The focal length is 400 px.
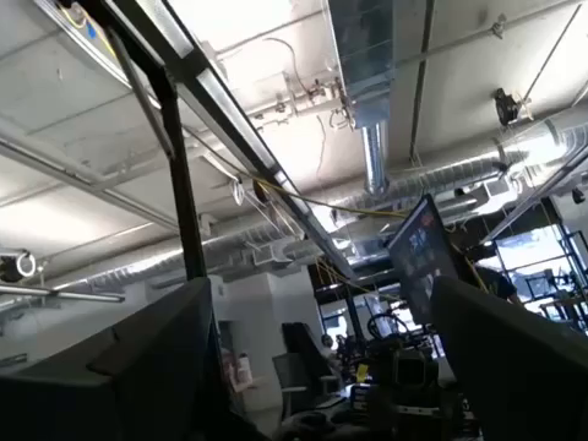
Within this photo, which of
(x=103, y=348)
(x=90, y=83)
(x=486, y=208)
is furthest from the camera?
(x=486, y=208)

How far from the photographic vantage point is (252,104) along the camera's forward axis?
312.1cm

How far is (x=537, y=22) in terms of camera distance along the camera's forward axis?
3.112m

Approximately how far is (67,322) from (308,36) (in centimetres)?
478.6

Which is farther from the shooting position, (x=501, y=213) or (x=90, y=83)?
(x=501, y=213)

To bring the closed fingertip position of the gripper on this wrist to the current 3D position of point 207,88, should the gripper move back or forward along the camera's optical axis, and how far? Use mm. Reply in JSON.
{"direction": "forward", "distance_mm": 1633}

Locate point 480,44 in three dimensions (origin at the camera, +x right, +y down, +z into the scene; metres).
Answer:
(1.497, -1.408, 3.193)

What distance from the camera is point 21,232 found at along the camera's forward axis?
13.140ft

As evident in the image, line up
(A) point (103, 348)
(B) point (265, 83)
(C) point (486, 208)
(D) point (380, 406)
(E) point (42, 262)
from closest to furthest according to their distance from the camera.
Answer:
(A) point (103, 348), (D) point (380, 406), (B) point (265, 83), (E) point (42, 262), (C) point (486, 208)

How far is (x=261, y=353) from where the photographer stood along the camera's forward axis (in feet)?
17.514

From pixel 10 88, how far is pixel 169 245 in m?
2.699

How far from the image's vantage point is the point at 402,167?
474.8cm

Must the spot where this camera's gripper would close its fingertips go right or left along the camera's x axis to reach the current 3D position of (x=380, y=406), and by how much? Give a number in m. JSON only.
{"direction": "right", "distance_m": 0.117}

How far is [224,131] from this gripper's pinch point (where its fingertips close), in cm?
203.2

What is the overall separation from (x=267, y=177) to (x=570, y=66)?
3141 millimetres

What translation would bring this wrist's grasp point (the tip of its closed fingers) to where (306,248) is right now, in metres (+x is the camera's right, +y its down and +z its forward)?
(0.172, 0.372, 5.537)

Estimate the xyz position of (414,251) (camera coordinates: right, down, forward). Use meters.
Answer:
(0.417, 0.108, 1.380)

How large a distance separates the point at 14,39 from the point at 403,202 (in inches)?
162.12

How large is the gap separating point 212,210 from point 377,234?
7.748 ft

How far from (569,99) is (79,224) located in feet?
17.510

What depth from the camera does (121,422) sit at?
2.39 inches

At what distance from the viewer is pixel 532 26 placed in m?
3.142

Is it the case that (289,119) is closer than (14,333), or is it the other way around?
(289,119)

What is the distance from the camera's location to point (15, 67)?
90.90 inches

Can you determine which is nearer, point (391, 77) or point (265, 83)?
point (391, 77)

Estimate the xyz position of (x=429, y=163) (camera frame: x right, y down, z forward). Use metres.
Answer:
(1.571, -0.660, 4.637)

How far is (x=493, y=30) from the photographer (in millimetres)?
3020
